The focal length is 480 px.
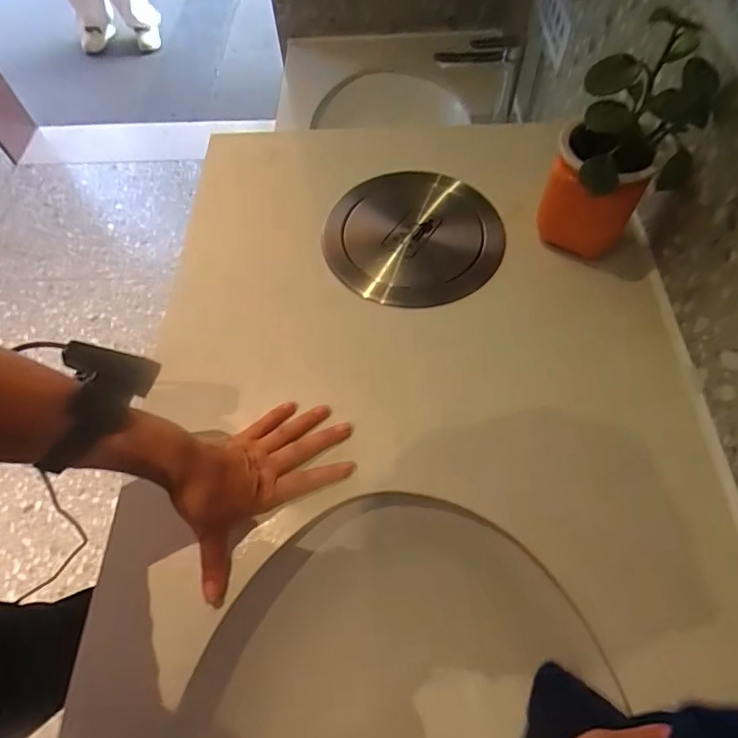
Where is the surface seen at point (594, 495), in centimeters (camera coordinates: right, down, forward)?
(21.3, 11.9, 45.6)

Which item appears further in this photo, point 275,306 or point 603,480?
point 275,306

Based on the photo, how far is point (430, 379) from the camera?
2.163 feet

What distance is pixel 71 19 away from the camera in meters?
2.147

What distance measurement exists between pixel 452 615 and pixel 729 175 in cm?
51.7

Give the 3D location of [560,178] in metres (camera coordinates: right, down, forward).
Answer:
(0.211, -0.210, 0.531)

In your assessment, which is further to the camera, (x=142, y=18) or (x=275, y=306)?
(x=142, y=18)

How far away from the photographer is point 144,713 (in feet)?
1.679

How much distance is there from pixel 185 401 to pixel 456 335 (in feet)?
1.081

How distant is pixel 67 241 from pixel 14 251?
8.10 inches

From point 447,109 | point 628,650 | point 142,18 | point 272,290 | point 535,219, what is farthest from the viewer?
point 142,18

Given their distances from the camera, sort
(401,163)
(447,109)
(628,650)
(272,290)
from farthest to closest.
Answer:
(447,109) > (272,290) > (401,163) > (628,650)

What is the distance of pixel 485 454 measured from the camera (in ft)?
1.555

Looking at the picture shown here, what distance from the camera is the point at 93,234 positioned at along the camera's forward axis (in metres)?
1.642

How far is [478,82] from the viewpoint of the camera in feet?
3.486

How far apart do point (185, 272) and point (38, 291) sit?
0.852 metres

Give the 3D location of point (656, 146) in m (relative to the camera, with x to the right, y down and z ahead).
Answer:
(0.286, -0.222, 0.480)

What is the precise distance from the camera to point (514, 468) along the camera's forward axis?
1.533 feet

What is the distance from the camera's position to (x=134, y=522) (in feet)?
1.787

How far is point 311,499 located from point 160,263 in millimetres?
1381

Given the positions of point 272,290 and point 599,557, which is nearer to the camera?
point 599,557

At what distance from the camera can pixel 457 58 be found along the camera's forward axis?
98.3 centimetres

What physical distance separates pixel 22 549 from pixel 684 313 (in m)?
1.440
